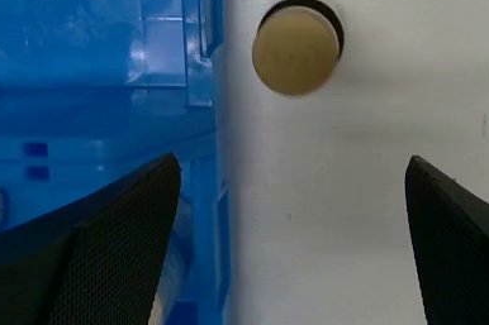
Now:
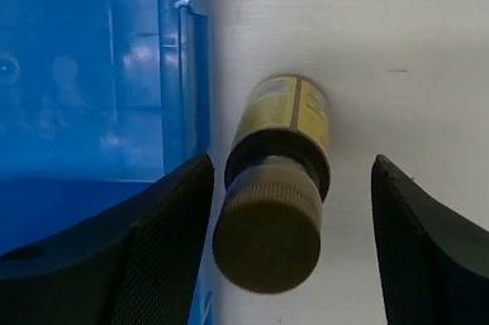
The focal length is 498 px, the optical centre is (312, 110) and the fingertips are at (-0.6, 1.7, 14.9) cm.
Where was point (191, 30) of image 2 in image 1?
out of view
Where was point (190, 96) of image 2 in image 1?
[206, 0]
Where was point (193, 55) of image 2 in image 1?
out of view
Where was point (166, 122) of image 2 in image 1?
[186, 28]
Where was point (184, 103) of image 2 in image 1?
[201, 6]
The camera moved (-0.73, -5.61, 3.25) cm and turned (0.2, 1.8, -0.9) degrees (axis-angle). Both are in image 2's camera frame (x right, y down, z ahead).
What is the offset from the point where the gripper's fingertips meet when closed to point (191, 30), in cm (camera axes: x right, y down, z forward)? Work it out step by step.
In image 1: out of view, so can't triangulate
Depth ≈ 21.3 cm
Right of the camera = (x - centre x) × depth / focal length = (191 - 312) × 21.3 / 498 = -5.2 cm
Down from the camera = (y - centre y) × depth / focal length = (30 - 110) × 21.3 / 498 = -3.4 cm
Offset = (right, down, depth) - fingertips = (-5.2, -3.4, 21.3) - (-0.6, 1.7, 14.9) = (-4.6, -5.1, 6.4) cm
Between the fingers? no
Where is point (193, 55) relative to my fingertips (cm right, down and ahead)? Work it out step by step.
In image 1: out of view, so can't triangulate
Depth ≈ 21.7 cm
Right of the camera = (x - centre x) × depth / focal length = (193 - 312) × 21.7 / 498 = -5.2 cm
Down from the camera = (y - centre y) × depth / focal length = (55 - 110) × 21.7 / 498 = -2.4 cm
Offset = (right, down, depth) - fingertips = (-5.2, -2.4, 21.7) - (-0.6, 1.7, 14.9) = (-4.6, -4.1, 6.8) cm
Between the fingers? no
